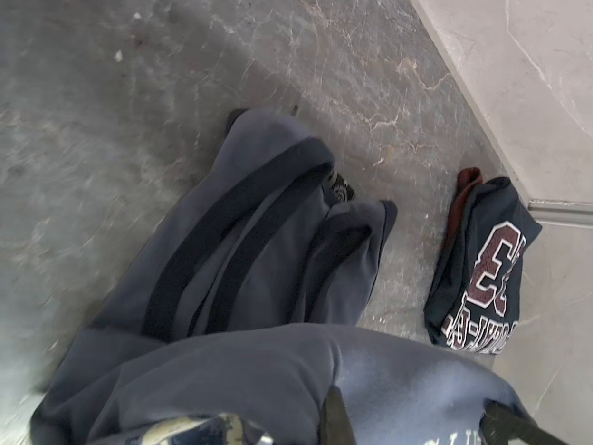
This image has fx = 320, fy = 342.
What's the extra depth of the point at column 566, row 372 beyond the point at column 354, row 46? Measure in inches. Number only.
9.9

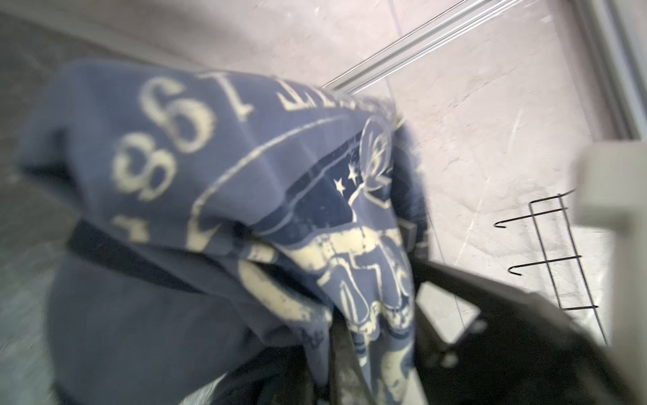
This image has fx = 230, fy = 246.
What's the extra depth of the point at column 537, row 37 beyond the point at column 184, row 34? Measure in inches. Number only.
2.8

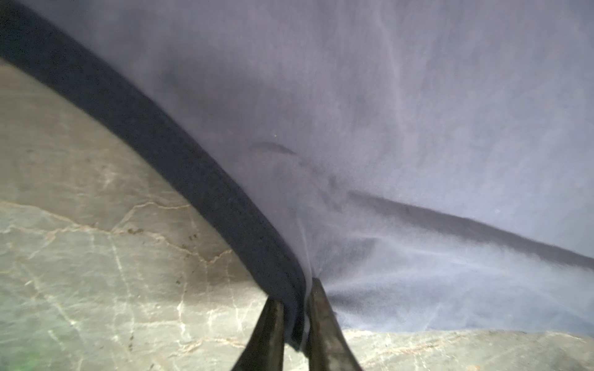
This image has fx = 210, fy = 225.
What's the extra depth of the point at column 340, row 309 beyond the point at column 359, row 202? Measure in inches. Number only.
0.9

